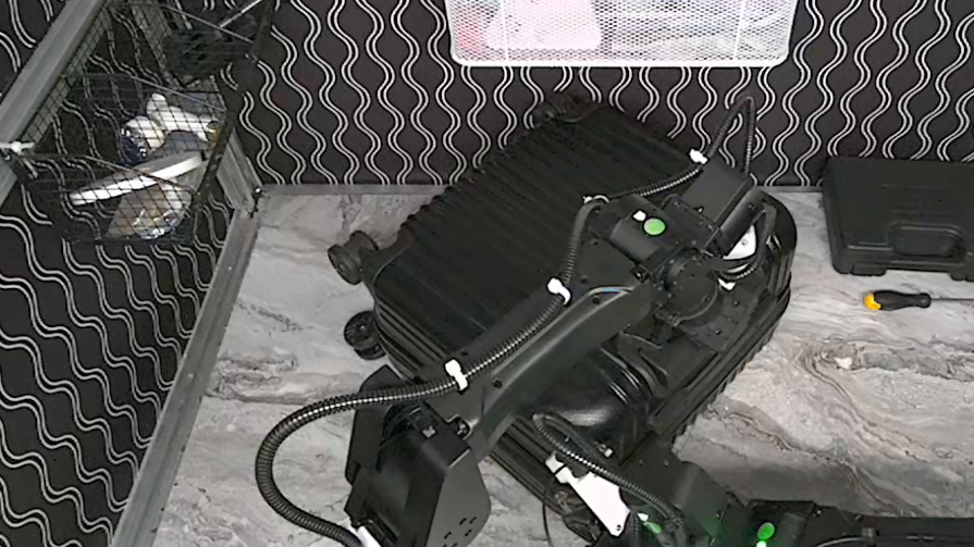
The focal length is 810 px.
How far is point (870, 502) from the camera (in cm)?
92.5
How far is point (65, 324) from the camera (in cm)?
85.4
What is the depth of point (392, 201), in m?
1.220
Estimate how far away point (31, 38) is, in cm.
80.4
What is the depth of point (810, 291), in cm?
111.1
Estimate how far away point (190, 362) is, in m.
1.090
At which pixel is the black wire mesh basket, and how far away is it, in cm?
(125, 133), 85.5 cm
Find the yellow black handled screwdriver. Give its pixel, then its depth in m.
(877, 299), 1.077 m
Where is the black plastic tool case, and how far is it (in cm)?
(933, 216), 112.6 cm
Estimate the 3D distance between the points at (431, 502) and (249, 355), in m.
0.635
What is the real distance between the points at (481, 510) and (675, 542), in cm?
16.5
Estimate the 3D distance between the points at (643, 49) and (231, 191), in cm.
69.7
